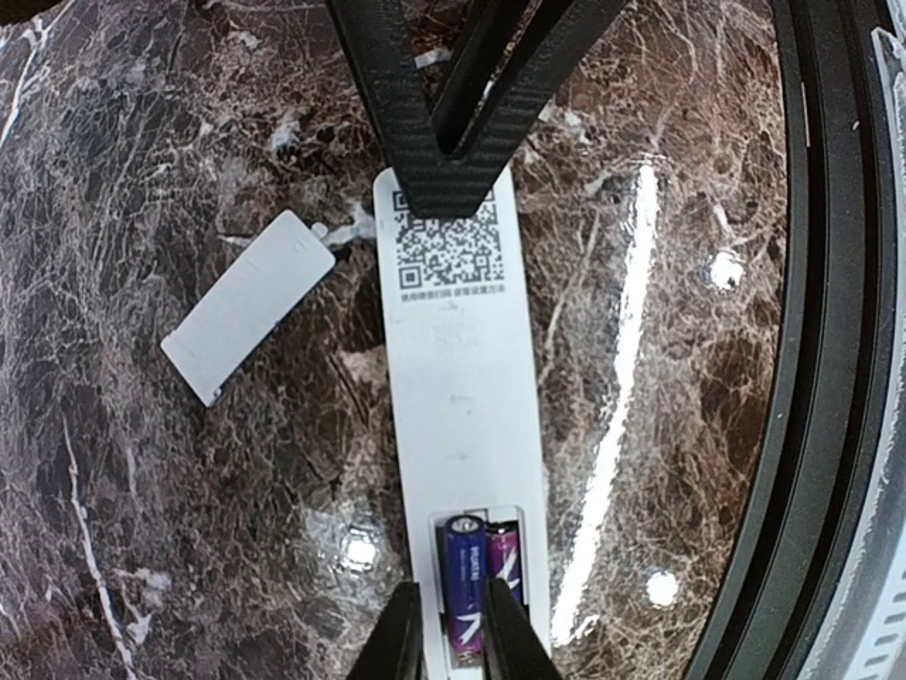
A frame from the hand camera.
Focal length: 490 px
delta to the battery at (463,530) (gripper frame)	0.1 inches to the right, 0.1 inches up, 0.8 inches forward
